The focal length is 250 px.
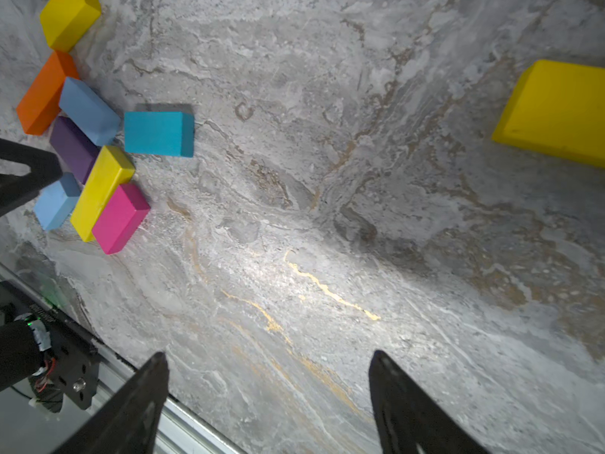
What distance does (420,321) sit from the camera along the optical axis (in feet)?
0.529

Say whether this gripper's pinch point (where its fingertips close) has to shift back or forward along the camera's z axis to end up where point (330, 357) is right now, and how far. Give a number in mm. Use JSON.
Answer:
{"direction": "forward", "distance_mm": 84}

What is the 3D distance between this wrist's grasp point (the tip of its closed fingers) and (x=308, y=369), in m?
0.101

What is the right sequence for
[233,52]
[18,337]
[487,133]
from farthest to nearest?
[18,337]
[233,52]
[487,133]

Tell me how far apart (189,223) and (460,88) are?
194mm

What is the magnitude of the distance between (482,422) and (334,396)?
8.3 centimetres

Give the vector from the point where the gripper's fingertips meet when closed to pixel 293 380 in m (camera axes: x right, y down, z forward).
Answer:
(0.004, 0.056, 0.094)

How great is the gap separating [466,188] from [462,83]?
0.051 m

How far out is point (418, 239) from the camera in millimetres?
156

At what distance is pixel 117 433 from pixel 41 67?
0.351m

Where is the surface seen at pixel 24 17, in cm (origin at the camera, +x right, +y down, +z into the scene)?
(-29.4, -20.7, 22.9)

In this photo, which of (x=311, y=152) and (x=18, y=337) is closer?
(x=311, y=152)

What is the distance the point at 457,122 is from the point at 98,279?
1.070ft

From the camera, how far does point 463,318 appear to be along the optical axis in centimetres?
15.6

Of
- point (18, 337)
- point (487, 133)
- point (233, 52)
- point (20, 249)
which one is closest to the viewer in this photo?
point (487, 133)

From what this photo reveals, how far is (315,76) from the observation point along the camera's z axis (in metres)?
0.159

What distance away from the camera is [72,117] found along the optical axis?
0.671ft

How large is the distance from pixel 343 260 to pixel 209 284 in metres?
0.110

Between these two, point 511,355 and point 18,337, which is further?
point 18,337

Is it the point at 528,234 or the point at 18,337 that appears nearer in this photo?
the point at 528,234

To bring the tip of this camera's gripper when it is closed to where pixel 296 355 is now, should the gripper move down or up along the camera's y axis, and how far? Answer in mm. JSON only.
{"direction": "down", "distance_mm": 37}

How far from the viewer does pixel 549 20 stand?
12.9cm

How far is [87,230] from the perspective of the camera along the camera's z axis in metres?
0.217

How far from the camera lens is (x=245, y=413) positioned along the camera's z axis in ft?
0.678

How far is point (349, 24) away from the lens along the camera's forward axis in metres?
0.151

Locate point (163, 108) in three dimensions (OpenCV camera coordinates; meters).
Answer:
(-0.113, -0.090, 0.191)

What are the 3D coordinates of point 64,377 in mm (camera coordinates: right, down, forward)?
(-268, 159, 257)
